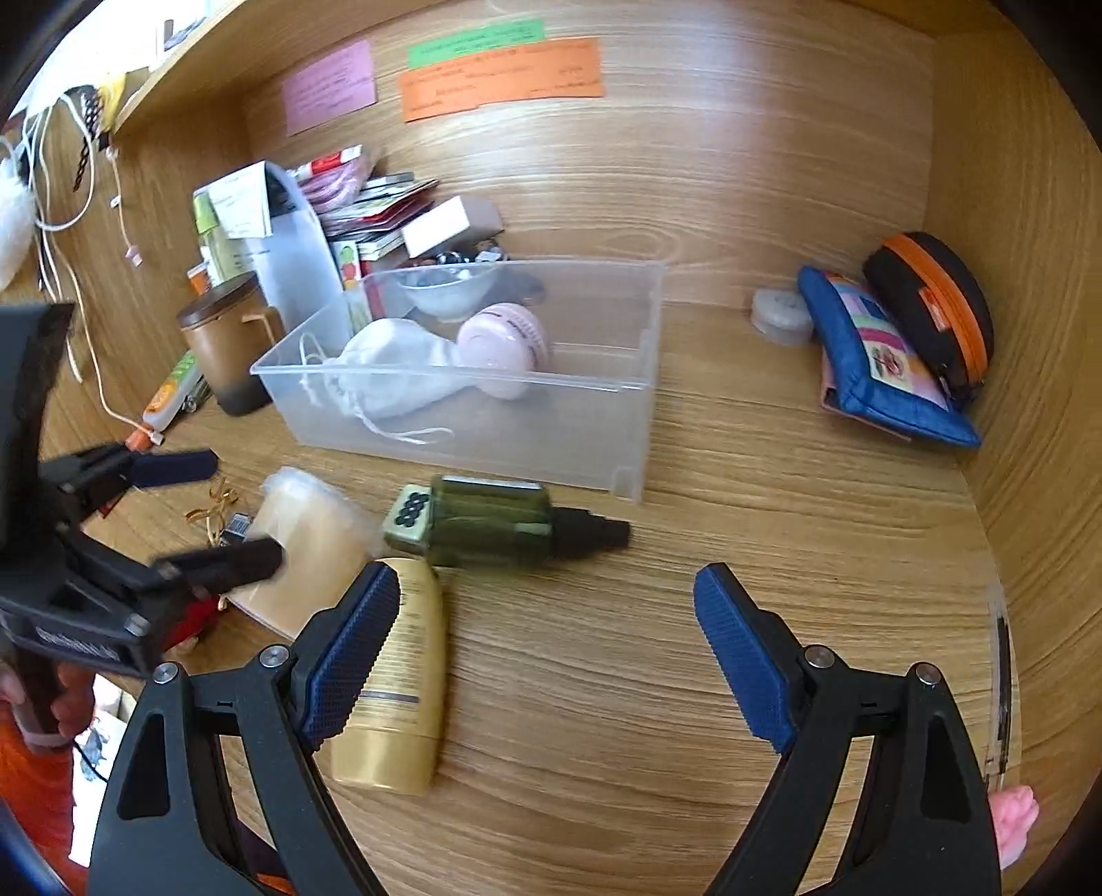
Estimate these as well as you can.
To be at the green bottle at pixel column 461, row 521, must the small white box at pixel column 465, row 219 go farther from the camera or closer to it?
closer
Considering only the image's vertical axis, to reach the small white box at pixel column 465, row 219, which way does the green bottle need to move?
up
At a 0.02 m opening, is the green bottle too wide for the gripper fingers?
yes
